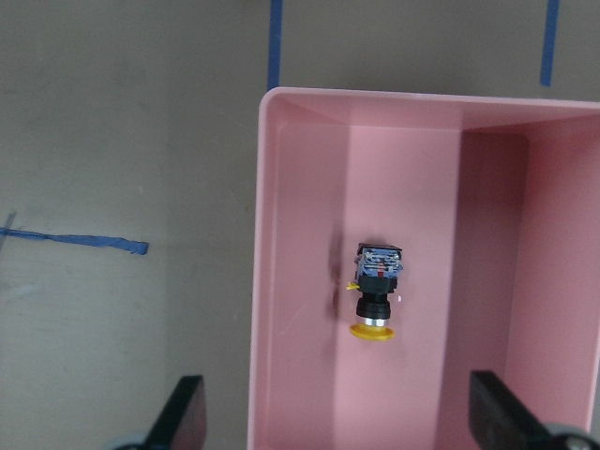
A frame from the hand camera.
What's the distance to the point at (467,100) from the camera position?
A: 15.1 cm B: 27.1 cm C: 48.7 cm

B

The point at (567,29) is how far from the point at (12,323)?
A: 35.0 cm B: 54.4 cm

B

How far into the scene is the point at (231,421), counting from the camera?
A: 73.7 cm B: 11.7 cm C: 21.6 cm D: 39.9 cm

D

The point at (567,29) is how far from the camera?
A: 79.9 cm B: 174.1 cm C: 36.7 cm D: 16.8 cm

C

